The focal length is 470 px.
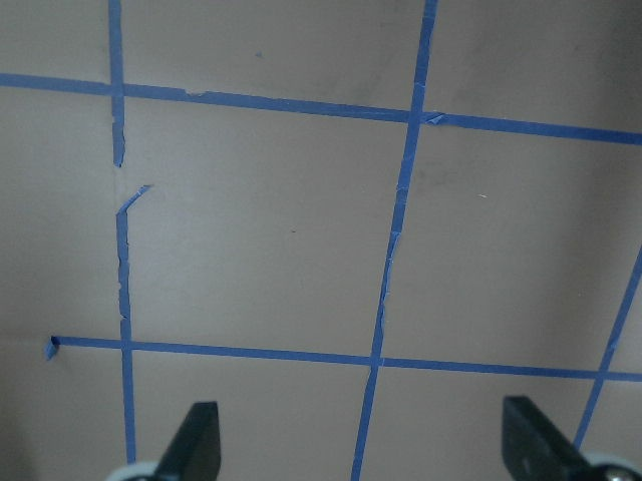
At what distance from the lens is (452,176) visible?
15.93 inches

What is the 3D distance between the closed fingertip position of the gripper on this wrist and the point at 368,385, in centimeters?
32.8

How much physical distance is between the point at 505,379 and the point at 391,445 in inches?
5.49

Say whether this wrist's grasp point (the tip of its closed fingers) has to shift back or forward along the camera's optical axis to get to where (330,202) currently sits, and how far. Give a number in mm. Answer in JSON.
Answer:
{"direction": "forward", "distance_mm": 249}

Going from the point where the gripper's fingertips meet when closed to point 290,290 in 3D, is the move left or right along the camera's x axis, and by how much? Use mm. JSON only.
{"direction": "left", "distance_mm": 42}

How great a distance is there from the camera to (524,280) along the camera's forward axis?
0.44m

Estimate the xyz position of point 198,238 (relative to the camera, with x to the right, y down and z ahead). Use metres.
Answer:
(-0.111, -0.003, 0.417)

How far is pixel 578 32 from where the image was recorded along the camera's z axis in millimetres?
368

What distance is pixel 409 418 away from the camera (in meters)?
0.49

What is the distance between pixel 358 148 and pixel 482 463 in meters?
0.38

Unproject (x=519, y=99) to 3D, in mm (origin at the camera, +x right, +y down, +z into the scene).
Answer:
(163, -118, 384)

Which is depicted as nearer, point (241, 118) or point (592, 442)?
point (241, 118)

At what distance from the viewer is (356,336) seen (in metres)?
0.46

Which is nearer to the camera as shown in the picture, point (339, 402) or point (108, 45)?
point (108, 45)

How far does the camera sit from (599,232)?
42.7 cm

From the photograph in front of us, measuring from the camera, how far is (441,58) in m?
0.37

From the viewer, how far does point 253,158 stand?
394 millimetres

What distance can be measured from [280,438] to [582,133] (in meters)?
0.41

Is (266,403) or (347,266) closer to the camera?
(347,266)

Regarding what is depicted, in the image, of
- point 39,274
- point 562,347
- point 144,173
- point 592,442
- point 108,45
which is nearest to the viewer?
point 108,45

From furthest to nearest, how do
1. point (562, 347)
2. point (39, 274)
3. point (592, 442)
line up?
1. point (592, 442)
2. point (562, 347)
3. point (39, 274)

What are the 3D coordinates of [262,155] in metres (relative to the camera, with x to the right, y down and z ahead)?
(-0.051, -0.073, 0.394)

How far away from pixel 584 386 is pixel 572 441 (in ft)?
0.24

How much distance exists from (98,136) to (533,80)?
0.36 meters

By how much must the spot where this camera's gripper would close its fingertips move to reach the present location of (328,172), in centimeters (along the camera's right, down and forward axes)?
(-0.7, -11.7, 24.0)

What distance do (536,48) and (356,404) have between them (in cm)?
36.7

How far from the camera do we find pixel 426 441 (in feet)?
1.64
